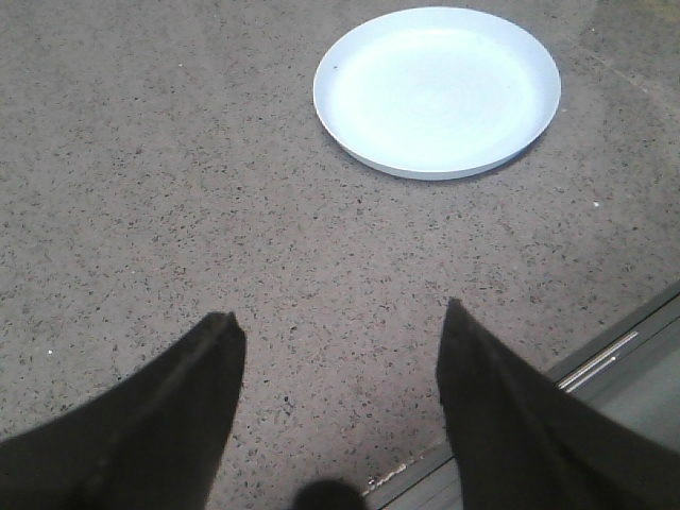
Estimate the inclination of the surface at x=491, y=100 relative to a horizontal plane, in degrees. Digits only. 1
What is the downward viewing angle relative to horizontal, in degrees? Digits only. 58
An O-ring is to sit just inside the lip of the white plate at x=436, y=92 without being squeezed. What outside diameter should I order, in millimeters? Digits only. 174
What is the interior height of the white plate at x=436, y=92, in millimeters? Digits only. 15
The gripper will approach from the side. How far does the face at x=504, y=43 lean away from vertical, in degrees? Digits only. 54
